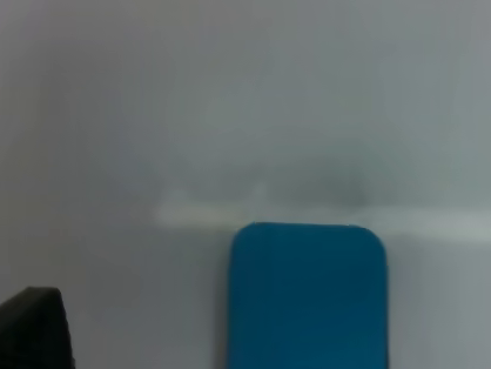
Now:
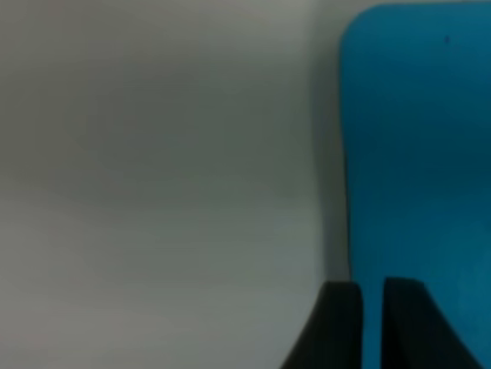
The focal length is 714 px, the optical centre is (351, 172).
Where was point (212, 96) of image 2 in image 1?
[127, 274]
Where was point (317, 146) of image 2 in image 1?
[194, 313]
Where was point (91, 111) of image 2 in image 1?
[43, 279]
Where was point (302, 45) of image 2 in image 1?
[193, 245]
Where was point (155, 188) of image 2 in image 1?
[76, 336]
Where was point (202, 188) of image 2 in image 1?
[109, 338]
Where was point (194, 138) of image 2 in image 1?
[110, 302]
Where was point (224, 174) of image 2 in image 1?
[126, 329]
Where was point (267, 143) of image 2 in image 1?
[159, 309]
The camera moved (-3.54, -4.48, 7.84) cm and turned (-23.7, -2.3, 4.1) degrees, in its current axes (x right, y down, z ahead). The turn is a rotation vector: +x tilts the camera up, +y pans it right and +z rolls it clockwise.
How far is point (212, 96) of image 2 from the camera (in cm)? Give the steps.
Match in image 1: (127, 274)
Lens distortion: small
Without the rotation = (127, 274) rotated by (23.7, 2.3, -4.1) degrees = (151, -11)
Disparity in y = -11 − 96 = -107 px
Pixels from centre = -11 − 172 = -183 px
Depth = (focal length × move down − pixels from centre × move ahead) / disparity = (714 × (-4.48) − (-183) × 7.84) / (-107) = (-3198.72 − (-1434.72)) / (-107) = -1764 / (-107) = 16.5 cm
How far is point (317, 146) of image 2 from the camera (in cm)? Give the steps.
Match in image 1: (194, 313)
Lens distortion: small
Without the rotation = (194, 313) rotated by (23.7, 2.3, -4.1) degrees = (224, 24)
Disparity in y = 24 − 146 = -122 px
Pixels from centre = 24 − 172 = -148 px
Depth = (focal length × move down − pixels from centre × move ahead) / disparity = (714 × (-4.48) − (-148) × 7.84) / (-122) = (-3198.72 − (-1160.32)) / (-122) = -2038.4 / (-122) = 16.7 cm
